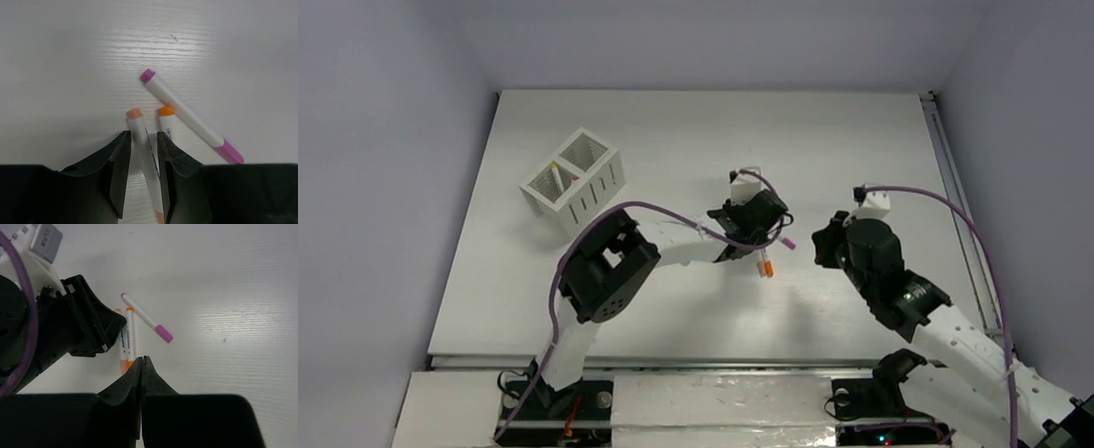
> what sideways move puts the gripper in line with the peach-capped pen at x=138, y=123, in meters?
left by 0.003
> What's the straight-line gap from fingertip to the magenta-capped pen at x=186, y=112, in meters? Just the number.
0.040
> The orange-capped pen at x=166, y=122 sits on which side of the fingers, left or right?
right
> how far is the orange-capped pen at x=166, y=122 in front of gripper along the direction its pointing
In meters, please. Just the number.
0.009
